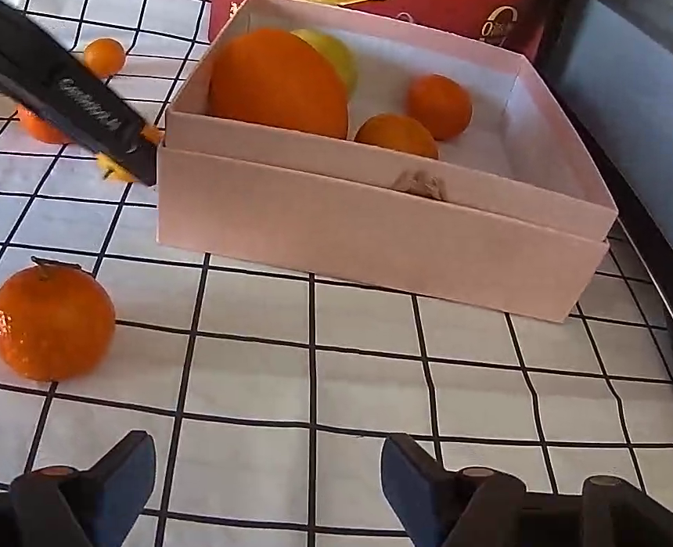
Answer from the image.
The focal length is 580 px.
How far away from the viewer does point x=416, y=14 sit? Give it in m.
0.374 metres.
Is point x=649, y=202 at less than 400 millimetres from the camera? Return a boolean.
True
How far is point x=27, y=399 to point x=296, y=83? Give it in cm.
18.5 centimetres.
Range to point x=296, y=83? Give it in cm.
27.0 centimetres.
